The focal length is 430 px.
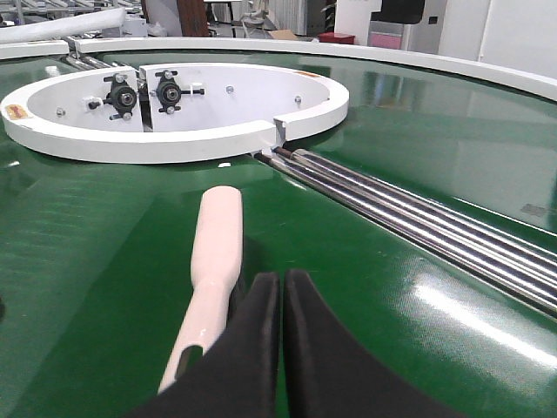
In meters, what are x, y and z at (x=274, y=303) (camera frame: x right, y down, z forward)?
(-0.001, 0.025, 0.099)

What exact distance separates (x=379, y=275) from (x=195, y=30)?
1895 millimetres

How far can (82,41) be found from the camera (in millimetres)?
1462

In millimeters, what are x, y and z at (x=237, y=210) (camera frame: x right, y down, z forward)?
(-37, 14, 383)

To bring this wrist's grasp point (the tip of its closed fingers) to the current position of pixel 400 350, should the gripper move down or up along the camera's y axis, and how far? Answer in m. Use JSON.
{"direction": "down", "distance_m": 0.082}

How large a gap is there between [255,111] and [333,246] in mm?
750

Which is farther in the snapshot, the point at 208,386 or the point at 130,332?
the point at 130,332

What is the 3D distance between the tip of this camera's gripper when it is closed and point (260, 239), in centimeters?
32.4

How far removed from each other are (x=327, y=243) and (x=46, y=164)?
41.7 centimetres

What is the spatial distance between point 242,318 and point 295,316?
0.038 ft

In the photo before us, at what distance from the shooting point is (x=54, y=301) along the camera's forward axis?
1.158 ft

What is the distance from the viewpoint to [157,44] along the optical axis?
158.0 centimetres

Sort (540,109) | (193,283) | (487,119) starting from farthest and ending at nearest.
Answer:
1. (540,109)
2. (487,119)
3. (193,283)

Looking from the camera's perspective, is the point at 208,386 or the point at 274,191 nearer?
the point at 208,386

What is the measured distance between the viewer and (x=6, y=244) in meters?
0.426

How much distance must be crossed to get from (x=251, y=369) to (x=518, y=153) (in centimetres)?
73.9

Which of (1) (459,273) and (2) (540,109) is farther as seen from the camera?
(2) (540,109)

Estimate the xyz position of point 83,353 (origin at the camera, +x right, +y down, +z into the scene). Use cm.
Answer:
(-13.7, 11.2, 30.4)

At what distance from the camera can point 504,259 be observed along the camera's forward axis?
0.418 m

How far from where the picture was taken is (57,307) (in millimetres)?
346

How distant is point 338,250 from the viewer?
16.81 inches

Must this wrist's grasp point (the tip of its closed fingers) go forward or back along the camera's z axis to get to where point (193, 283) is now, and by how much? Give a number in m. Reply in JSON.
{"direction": "forward", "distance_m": 0.172}

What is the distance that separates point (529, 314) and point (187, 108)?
0.956 m

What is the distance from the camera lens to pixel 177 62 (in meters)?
1.407

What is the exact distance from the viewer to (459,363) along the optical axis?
30.2cm

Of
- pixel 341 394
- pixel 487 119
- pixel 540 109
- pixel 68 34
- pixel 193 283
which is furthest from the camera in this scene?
pixel 68 34

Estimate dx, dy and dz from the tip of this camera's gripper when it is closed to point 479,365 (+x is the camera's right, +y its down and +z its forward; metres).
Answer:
(0.140, 0.089, 0.181)
